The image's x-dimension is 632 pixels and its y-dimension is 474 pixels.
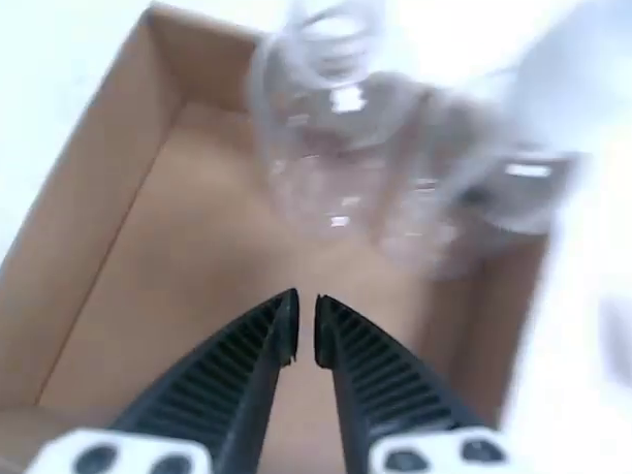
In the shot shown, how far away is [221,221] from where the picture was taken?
19.9 cm

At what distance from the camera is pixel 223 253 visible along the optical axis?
19.6 centimetres

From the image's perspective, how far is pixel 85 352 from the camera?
7.36 inches

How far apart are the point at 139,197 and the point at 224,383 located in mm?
129

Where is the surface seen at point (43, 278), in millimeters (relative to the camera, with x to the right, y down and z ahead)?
(-95, 14, 166)

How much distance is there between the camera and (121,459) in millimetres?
72

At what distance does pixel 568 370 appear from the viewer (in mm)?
180

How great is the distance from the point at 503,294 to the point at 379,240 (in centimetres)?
5.3

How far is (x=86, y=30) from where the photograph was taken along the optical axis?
224mm

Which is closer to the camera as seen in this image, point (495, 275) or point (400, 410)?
point (400, 410)

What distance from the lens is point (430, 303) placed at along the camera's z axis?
0.190 metres

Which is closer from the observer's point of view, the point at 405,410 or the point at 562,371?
the point at 405,410

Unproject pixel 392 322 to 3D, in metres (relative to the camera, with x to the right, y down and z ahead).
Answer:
(0.031, 0.035, 0.189)

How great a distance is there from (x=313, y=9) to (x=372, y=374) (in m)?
0.186

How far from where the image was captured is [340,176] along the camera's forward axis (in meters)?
0.203

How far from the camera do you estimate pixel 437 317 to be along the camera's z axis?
18.9 centimetres

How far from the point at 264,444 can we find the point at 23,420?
0.283ft

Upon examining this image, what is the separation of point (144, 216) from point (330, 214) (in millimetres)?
79

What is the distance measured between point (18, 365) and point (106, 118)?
93mm

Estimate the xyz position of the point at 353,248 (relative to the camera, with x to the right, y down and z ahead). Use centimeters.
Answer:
(1.6, 0.5, 19.6)
